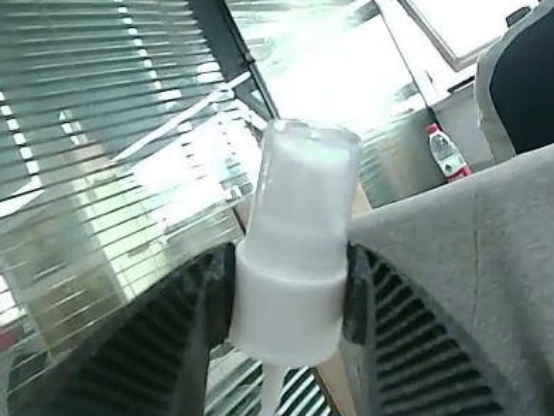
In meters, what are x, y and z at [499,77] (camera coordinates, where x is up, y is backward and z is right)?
(0.170, -0.806, 0.289)

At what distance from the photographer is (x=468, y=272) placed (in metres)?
0.515

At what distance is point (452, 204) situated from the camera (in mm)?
501

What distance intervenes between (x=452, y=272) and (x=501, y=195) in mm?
78

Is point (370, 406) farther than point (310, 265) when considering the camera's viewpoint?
No

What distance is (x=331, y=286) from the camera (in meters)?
0.129

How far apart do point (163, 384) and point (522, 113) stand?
30.51 inches

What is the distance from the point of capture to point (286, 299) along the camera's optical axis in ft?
0.420

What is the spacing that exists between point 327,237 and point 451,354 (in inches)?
1.49

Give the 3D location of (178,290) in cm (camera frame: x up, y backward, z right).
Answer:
(-1.4, -11.4, -1.7)

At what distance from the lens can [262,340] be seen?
0.132 meters

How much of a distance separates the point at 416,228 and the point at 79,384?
44.9cm

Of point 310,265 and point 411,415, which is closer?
point 411,415

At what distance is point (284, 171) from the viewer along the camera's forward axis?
4.92 inches

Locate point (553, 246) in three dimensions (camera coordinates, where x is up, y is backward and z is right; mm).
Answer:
(-29, -475, 208)

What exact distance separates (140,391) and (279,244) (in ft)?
0.143

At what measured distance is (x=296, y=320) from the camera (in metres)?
0.129

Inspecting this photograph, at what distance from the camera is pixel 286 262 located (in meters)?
0.127

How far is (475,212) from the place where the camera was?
495 mm

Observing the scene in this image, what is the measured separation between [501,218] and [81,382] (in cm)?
44.1
